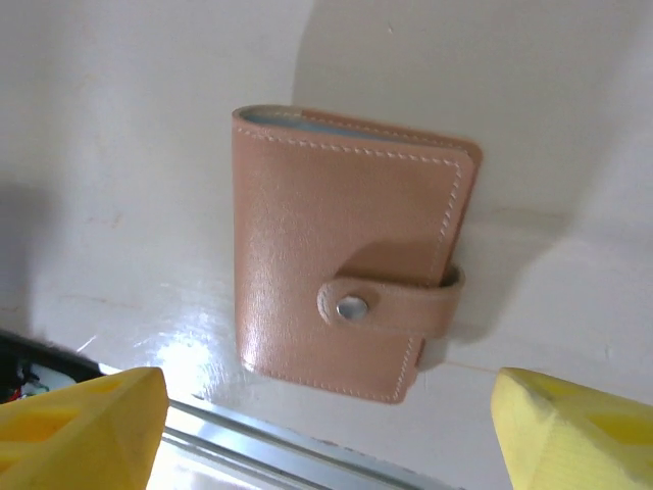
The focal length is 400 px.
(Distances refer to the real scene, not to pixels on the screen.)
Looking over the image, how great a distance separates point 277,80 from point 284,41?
0.01 m

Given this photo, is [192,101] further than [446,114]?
Yes

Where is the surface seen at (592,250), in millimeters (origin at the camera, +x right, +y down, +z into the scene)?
(82, 2, 121)

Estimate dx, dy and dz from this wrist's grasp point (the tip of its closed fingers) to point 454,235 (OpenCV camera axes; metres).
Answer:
(0.036, -0.036, 0.022)

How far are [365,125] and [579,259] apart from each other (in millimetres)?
79

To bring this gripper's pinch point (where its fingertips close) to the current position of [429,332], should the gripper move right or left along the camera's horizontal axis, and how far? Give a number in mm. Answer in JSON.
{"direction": "right", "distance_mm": 33}

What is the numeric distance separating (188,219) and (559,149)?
138mm

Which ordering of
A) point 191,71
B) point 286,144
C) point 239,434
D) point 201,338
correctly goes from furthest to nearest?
point 239,434
point 201,338
point 191,71
point 286,144

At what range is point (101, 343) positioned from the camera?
235mm

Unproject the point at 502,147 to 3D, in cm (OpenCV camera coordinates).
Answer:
(5.2, -2.9, 11.7)

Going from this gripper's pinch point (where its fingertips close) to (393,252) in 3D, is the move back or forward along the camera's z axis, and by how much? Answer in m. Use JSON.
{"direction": "forward", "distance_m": 0.028}

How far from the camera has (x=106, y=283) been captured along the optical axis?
0.21 m

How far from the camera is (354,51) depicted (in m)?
0.12

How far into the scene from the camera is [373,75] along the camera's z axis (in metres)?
0.12

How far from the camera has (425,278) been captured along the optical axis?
0.12m

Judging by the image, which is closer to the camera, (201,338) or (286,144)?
(286,144)

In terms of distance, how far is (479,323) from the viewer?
146mm

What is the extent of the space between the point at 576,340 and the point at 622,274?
0.093 feet

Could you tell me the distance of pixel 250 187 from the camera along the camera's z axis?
0.410 ft

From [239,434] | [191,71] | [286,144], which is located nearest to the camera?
[286,144]

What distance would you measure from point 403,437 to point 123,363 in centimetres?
16.6

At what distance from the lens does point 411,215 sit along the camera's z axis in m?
0.12

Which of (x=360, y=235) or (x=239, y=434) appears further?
(x=239, y=434)

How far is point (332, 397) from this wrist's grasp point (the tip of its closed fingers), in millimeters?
104

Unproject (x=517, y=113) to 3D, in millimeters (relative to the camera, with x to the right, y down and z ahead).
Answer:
(54, -37, 111)

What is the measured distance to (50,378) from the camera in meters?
0.26

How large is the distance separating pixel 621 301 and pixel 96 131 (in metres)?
0.20
